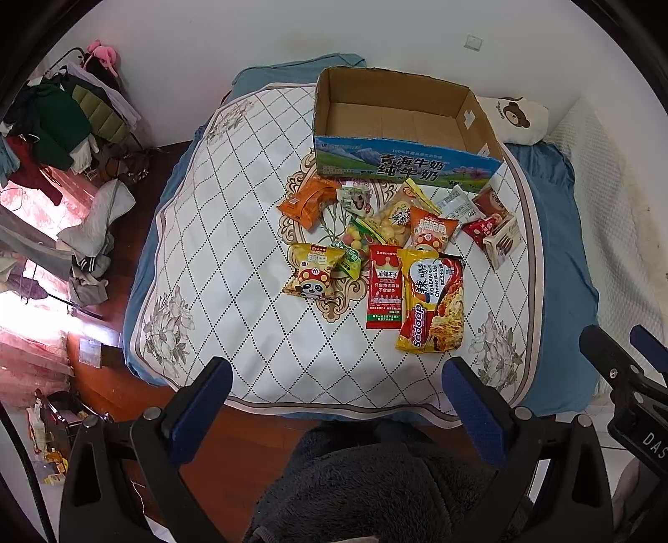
Query: What distance is the small panda bag from the camera at, in cm?
Result: 37.9 cm
Query: How much greater is the camera distance to the quilted white cover at (234, 234) than to the surface at (462, 414), in cm?
Result: 32.8 cm
Query: Do you think the surface at (147, 207) or the surface at (318, 347) is closer to the camera?
Result: the surface at (318, 347)
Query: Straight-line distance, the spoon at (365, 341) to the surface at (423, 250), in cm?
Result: spoon not found
